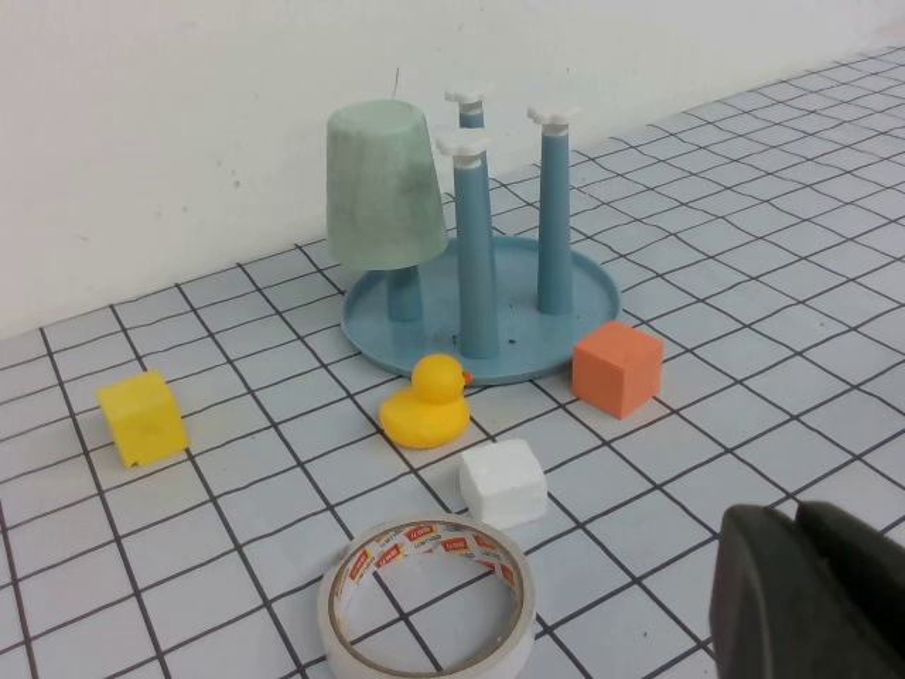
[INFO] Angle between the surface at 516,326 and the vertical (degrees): 89
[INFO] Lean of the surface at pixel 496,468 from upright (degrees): 86
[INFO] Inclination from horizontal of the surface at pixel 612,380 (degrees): 86
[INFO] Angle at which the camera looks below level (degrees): 32
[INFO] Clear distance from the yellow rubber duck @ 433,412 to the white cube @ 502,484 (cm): 4.2
